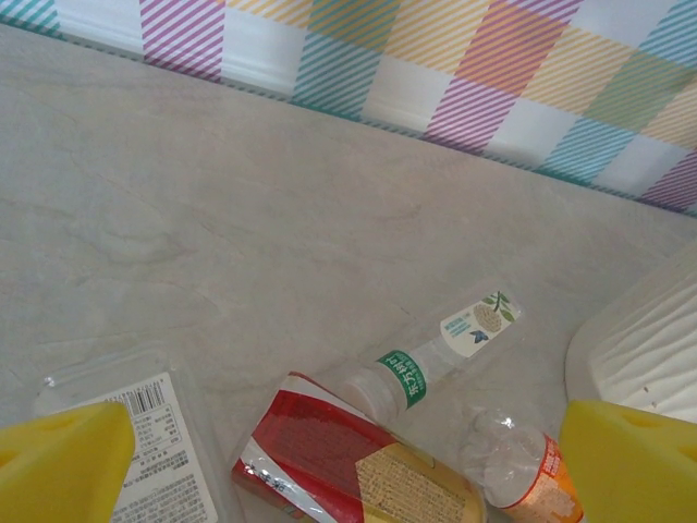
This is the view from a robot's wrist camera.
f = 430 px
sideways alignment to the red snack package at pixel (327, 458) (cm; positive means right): -0.9
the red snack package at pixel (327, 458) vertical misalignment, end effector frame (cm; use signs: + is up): -12.3
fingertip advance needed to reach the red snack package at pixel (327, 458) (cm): 9.2
